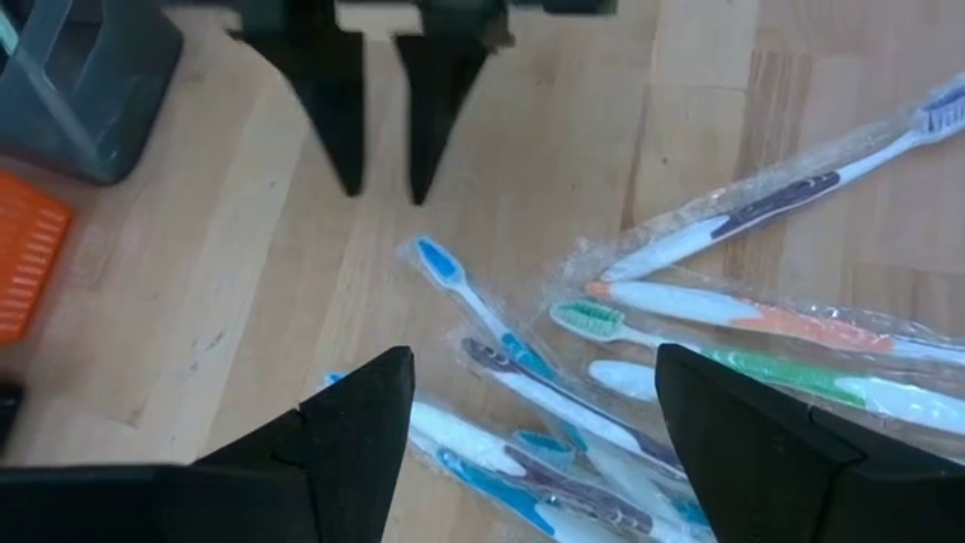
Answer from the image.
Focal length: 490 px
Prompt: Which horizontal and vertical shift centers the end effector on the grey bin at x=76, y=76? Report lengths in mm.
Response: Left by 237 millimetres / up by 68 millimetres

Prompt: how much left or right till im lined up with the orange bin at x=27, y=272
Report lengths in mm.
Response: Left by 288 millimetres

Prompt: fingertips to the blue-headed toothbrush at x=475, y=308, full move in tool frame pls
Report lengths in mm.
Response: Left by 16 millimetres / down by 40 millimetres / forward by 121 millimetres

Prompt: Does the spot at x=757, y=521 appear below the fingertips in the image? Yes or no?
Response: Yes

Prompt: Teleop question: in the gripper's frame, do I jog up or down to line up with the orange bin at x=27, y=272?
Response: Down

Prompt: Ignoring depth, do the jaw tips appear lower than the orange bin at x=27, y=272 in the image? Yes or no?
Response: Yes

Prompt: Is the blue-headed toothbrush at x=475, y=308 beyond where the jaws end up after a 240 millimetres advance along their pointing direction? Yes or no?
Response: No

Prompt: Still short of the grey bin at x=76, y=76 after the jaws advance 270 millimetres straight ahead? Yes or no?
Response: No

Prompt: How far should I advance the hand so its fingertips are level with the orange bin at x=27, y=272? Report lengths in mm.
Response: 178 millimetres

